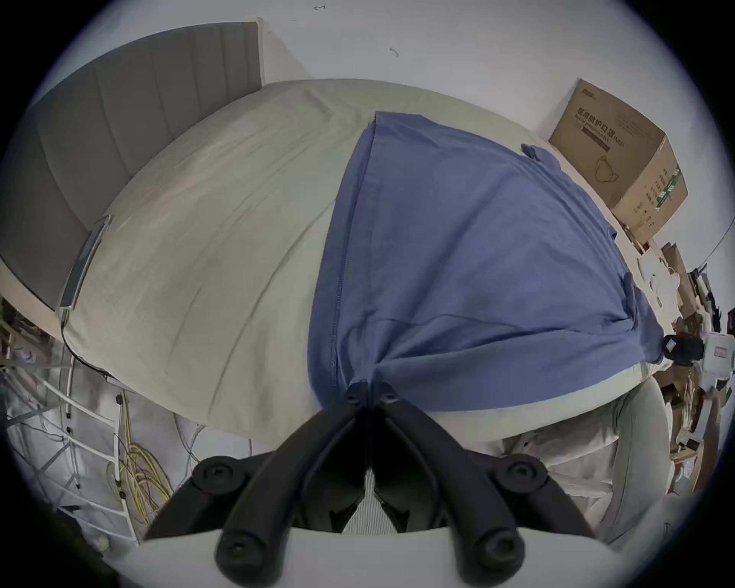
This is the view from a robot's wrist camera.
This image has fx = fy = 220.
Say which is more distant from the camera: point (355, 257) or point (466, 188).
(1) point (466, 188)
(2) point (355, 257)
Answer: (1) point (466, 188)
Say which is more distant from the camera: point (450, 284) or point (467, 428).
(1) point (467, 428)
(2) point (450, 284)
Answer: (2) point (450, 284)
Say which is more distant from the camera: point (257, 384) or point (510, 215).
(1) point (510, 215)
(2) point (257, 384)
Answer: (1) point (510, 215)
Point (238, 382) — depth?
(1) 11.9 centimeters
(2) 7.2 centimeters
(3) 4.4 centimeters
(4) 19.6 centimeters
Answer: (1) 11.9 centimeters
